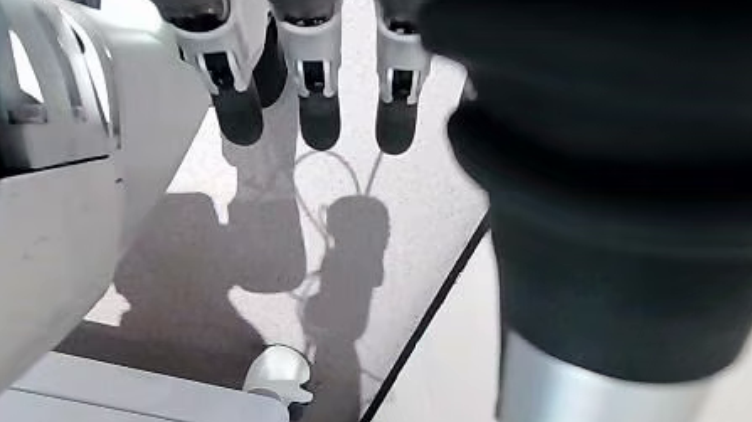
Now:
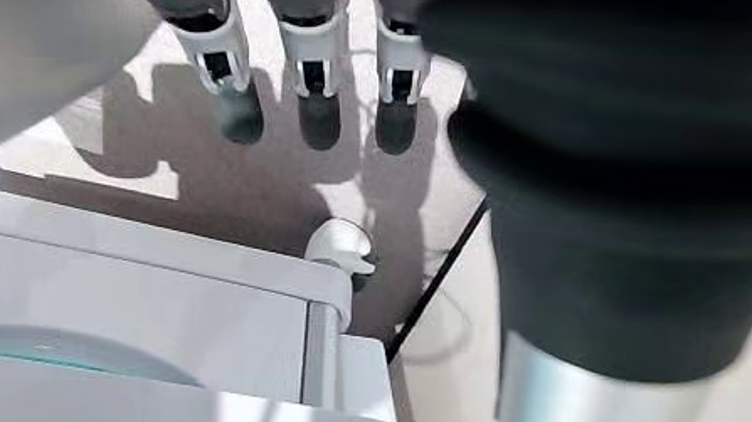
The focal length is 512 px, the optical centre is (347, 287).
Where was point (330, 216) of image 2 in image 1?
[271, 343]
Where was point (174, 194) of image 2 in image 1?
[115, 320]
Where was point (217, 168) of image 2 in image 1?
[162, 296]
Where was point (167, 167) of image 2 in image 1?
[114, 290]
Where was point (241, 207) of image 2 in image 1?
[183, 332]
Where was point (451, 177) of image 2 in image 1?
[389, 305]
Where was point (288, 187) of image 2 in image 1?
[231, 315]
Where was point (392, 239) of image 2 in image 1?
[332, 366]
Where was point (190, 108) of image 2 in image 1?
[141, 241]
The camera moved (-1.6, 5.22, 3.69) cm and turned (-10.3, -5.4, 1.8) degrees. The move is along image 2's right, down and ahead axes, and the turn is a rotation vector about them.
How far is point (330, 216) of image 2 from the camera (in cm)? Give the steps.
In image 1: (271, 343)
Lens distortion: small
Without the rotation = (271, 343) rotated by (10.3, 5.4, -1.8) degrees = (320, 252)
Shift in y = 252 − 216 = 36 px
Pixels from centre = 252 − 287 = -35 px
Depth = (focal length × move down − pixels from centre × move ahead) / shift = (512 × 5.22 − (-35) × 3.69) / 36 = (2672.64 − (-129.15)) / 36 = 2801.79 / 36 = 77.8 cm
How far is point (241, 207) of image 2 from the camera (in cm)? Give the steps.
In image 1: (183, 332)
Lens distortion: small
Without the rotation = (183, 332) rotated by (10.3, 5.4, -1.8) degrees = (235, 244)
Shift in y = 244 − 207 = 37 px
Pixels from centre = 244 − 287 = -43 px
Depth = (focal length × move down − pixels from centre × move ahead) / shift = (512 × 5.22 − (-43) × 3.69) / 37 = (2672.64 − (-158.67)) / 37 = 2831.31 / 37 = 76.5 cm
